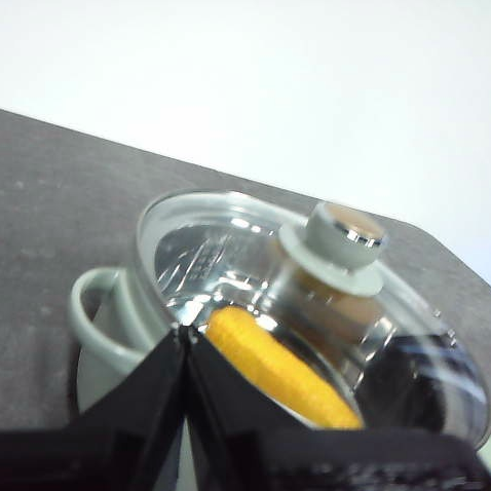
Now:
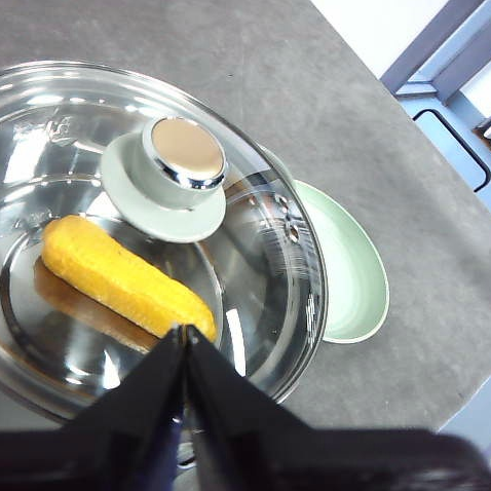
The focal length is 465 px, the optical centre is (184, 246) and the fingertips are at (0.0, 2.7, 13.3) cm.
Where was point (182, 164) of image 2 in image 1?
[350, 226]
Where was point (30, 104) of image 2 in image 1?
[225, 221]
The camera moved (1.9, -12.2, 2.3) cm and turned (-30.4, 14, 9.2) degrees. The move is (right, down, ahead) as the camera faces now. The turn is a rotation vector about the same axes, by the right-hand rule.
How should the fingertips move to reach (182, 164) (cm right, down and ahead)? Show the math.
Match in image 1: (350, 226)
Lens distortion: small
Corrected for the turn = (350, 226) rotated by (30.4, -14, -9.2) degrees = (220, -67)
Parallax in y = -67 - 164 = -231 px
Pixels from centre = -67 - 246 = -313 px
Depth = (focal length * move down - pixels from centre * move ahead) / parallax = (465 * (-12.2) - (-313) * 2.3) / (-231) = (-5673 - (-719.9)) / (-231) = -4953.1 / (-231) = 21.4 cm
Right of the camera = (x - centre x) * depth / focal length = (182 - 184) * 21.4 / 465 = -0.1 cm
Down from the camera = (y - centre y) * depth / focal length = (164 - 246) * 21.4 / 465 = -3.8 cm
From the fingertips = (right, down, depth) - fingertips = (-0.1, -3.8, 21.4) - (0.0, 2.7, 13.3) = (-0.1, -6.5, 8.1) cm
If I closed now, would that point be between the fingertips? no
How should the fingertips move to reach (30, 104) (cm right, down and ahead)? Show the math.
Match in image 1: (225, 221)
Lens distortion: small
Corrected for the turn = (225, 221) rotated by (30.4, -14, -9.2) degrees = (76, -61)
Parallax in y = -61 - 104 = -165 px
Pixels from centre = -61 - 246 = -307 px
Depth = (focal length * move down - pixels from centre * move ahead) / parallax = (465 * (-12.2) - (-307) * 2.3) / (-165) = (-5673 - (-706.1)) / (-165) = -4966.9 / (-165) = 30.1 cm
Right of the camera = (x - centre x) * depth / focal length = (30 - 184) * 30.1 / 465 = -10.0 cm
Down from the camera = (y - centre y) * depth / focal length = (104 - 246) * 30.1 / 465 = -9.2 cm
From the fingertips = (right, down, depth) - fingertips = (-10.0, -9.2, 30.1) - (0.0, 2.7, 13.3) = (-10.0, -11.9, 16.8) cm
If I closed now, would that point be between the fingertips? no
